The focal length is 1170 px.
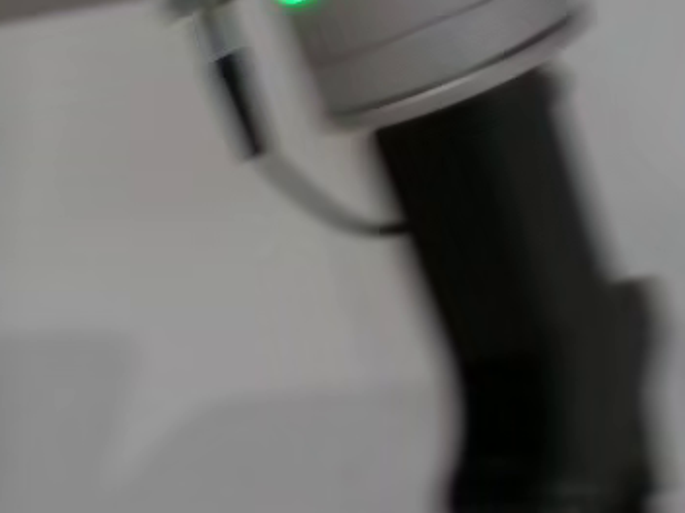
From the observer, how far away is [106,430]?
447 millimetres

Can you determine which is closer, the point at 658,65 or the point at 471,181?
the point at 471,181

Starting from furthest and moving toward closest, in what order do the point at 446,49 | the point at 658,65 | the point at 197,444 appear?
the point at 658,65, the point at 197,444, the point at 446,49

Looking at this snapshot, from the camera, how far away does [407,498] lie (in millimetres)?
416

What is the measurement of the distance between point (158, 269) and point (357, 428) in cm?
12.9

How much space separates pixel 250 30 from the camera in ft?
2.167

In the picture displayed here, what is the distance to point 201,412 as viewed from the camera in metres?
0.450

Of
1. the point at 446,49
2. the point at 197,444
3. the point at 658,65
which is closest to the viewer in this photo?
the point at 446,49

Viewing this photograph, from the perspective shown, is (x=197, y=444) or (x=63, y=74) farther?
(x=63, y=74)

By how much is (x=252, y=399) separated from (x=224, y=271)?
7.8 centimetres

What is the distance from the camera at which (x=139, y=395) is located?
459 millimetres

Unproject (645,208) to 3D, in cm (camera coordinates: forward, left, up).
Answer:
(52.3, -13.1, 2.1)

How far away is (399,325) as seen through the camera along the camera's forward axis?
0.480m

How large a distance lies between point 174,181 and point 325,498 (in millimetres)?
205

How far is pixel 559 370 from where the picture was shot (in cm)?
26.6

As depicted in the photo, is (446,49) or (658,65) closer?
(446,49)

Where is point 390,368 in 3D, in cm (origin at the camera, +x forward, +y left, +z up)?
(46.2, -1.9, -4.4)

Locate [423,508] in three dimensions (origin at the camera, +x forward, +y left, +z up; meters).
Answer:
(0.412, -0.028, -0.087)

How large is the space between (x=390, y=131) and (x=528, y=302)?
4.9 cm

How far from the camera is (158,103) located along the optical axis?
0.615 m

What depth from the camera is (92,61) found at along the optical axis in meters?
0.650

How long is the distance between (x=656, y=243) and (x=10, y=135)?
0.322 metres

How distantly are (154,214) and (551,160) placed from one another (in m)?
0.316
